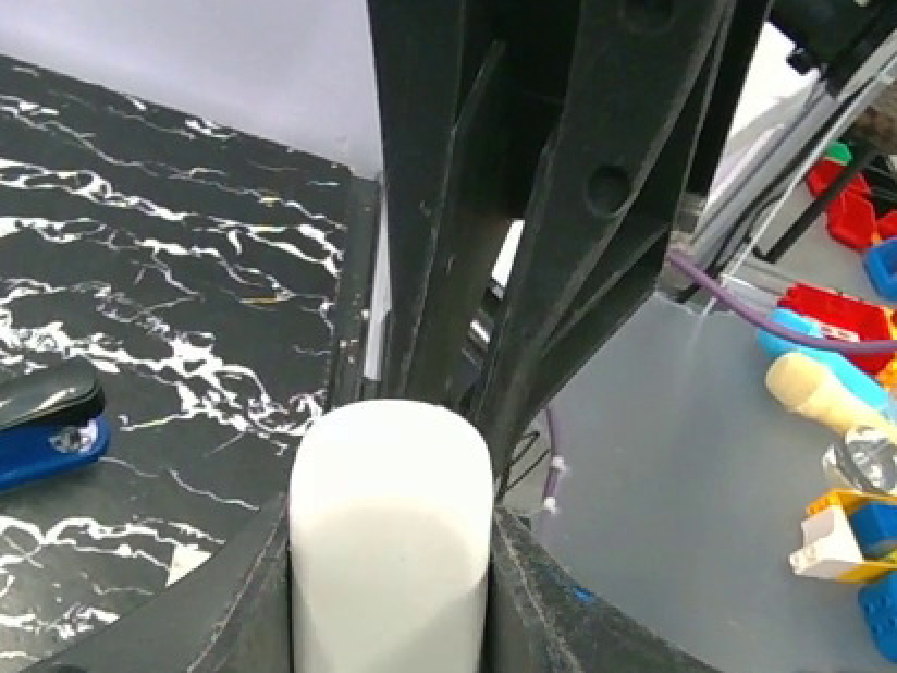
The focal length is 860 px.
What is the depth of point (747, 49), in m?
0.166
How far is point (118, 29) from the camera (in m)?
0.668
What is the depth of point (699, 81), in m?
0.156
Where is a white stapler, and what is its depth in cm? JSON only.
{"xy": [388, 628], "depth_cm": 11.8}
